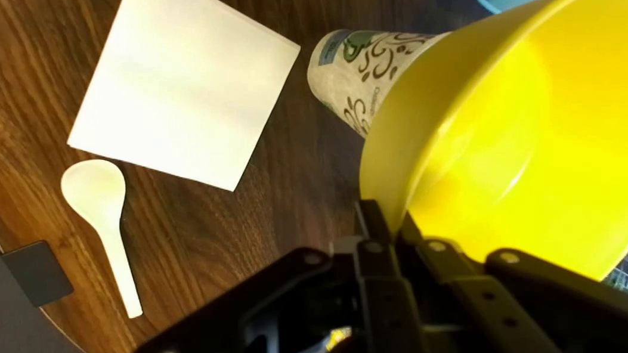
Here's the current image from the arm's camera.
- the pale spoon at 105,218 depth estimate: 29.8 centimeters
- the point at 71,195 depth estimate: 28.1 centimeters
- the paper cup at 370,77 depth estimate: 25.7 centimeters
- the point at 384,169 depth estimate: 16.6 centimeters
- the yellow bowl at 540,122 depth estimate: 24.8 centimeters
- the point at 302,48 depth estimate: 32.8 centimeters
